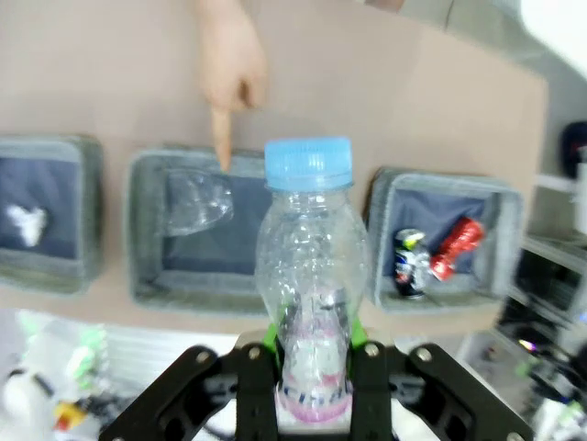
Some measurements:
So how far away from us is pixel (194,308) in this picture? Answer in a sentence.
In this image, the depth of pixel (194,308) is roughly 45.4 centimeters.
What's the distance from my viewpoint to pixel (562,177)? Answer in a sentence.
Along the camera's viewing axis, pixel (562,177) is 180.4 centimeters out.
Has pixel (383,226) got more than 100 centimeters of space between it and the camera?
no
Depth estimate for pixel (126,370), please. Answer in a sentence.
Pixel (126,370) lies at roughly 68.1 centimeters from the camera.
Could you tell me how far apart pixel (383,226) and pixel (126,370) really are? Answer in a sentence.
Measured in 3D, the distance from pixel (383,226) to pixel (126,370) is 67.8 centimeters.
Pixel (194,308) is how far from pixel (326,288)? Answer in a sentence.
From pixel (326,288) to pixel (194,308) it is 39.8 centimeters.
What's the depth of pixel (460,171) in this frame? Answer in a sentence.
From where the picture was taken, pixel (460,171) is about 56.2 centimeters away.
